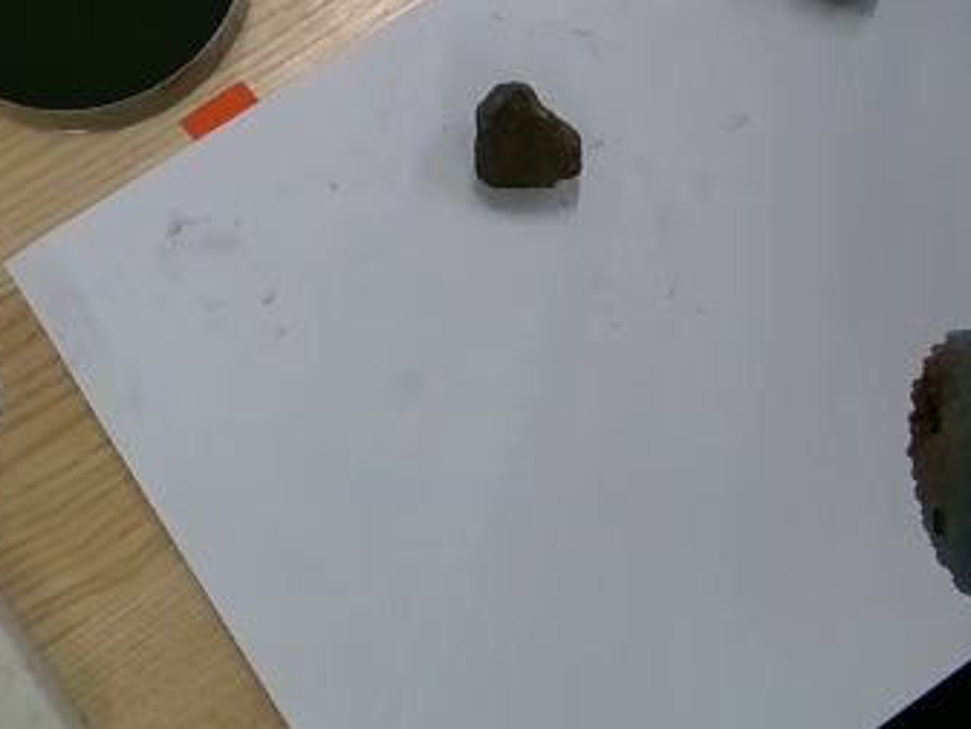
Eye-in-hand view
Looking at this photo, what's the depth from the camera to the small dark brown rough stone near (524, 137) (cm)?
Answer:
Approximately 27.3 cm.
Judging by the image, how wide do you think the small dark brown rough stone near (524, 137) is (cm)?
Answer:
Approximately 2.5 cm.
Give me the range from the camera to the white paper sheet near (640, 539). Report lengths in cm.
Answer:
Approximately 26.7 cm.
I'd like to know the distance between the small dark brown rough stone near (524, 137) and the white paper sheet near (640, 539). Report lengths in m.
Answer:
Approximately 0.100 m.
